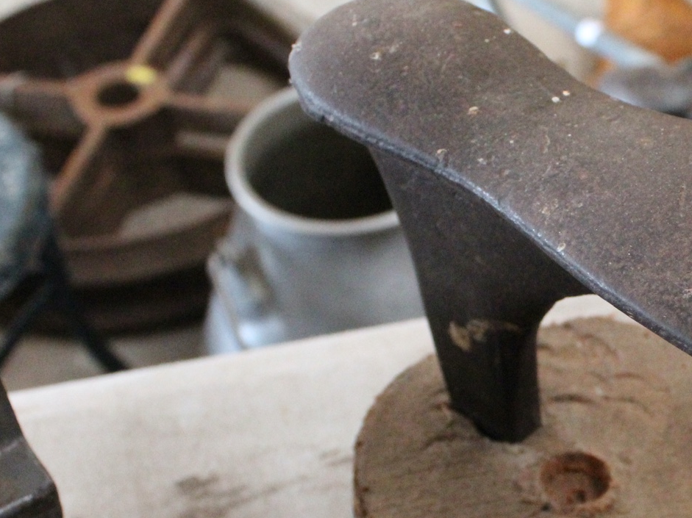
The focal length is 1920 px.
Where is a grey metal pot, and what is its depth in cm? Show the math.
Location: (303, 235)
Opposite edges: (291, 89), (312, 333)
Apparent span = √((312 − 291)² + (333 − 89)²) = 245 px
Actual span ≈ 13.6 cm
Depth = focal length × actual span / apparent span = 1920 × 13.6 / 245 = 106.6 cm
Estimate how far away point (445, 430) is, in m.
0.681
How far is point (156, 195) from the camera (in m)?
1.340
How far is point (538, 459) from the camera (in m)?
0.678
